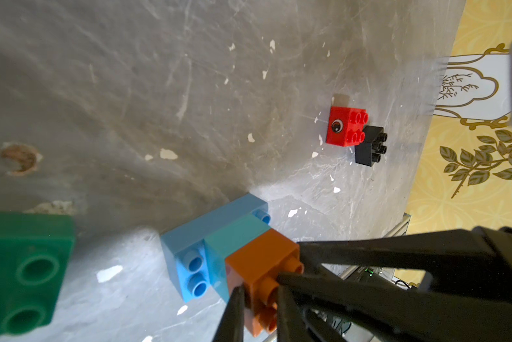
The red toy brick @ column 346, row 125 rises 1 inch from the table.
